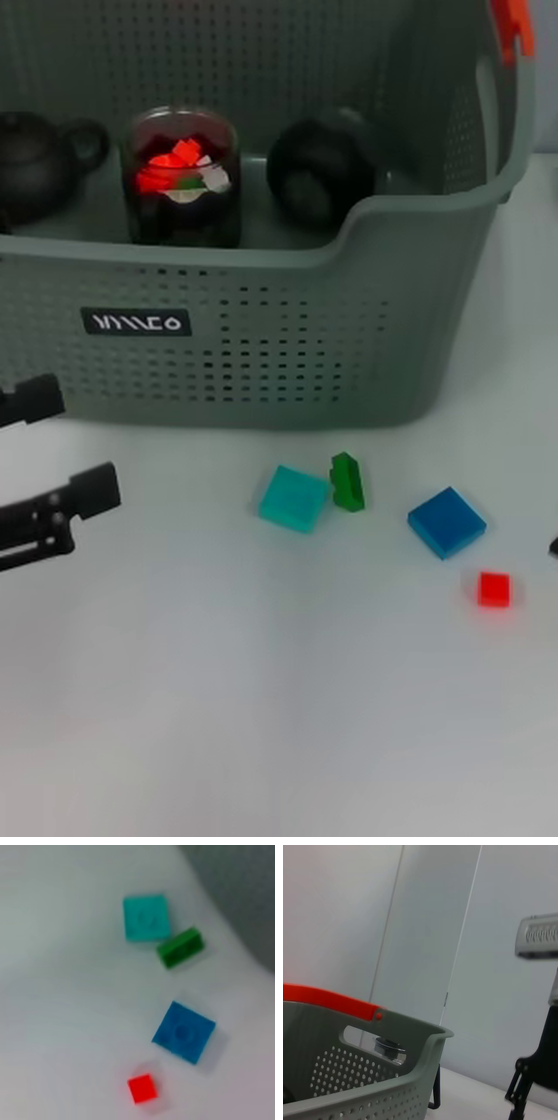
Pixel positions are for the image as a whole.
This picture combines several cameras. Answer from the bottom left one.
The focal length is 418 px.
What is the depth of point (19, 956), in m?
0.319
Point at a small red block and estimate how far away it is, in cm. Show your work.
Pixel: (142, 1089)
Edge pixels: (131, 1092), (155, 1084)
Span in pixels = √((155 − 131)² + (1092 − 1084)²) = 25 px
Real span ≈ 1.7 cm
Depth = focal length × real span ÷ span in pixels = 418 × 1.7 ÷ 25 = 28.4 cm
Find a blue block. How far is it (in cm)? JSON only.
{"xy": [184, 1032], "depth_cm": 28.1}
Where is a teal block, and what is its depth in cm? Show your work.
Pixel: (146, 917)
Edge pixels: (145, 894), (148, 941)
Span in pixels = √((148 − 145)² + (941 − 894)²) = 47 px
Real span ≈ 3.6 cm
Depth = focal length × real span ÷ span in pixels = 418 × 3.6 ÷ 47 = 32.0 cm
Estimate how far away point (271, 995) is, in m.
0.289
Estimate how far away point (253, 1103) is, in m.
0.271
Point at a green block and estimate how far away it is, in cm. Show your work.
Pixel: (181, 946)
Edge pixels: (161, 958), (201, 935)
Span in pixels = √((201 − 161)² + (958 − 935)²) = 46 px
Real span ≈ 3.2 cm
Depth = focal length × real span ÷ span in pixels = 418 × 3.2 ÷ 46 = 29.1 cm
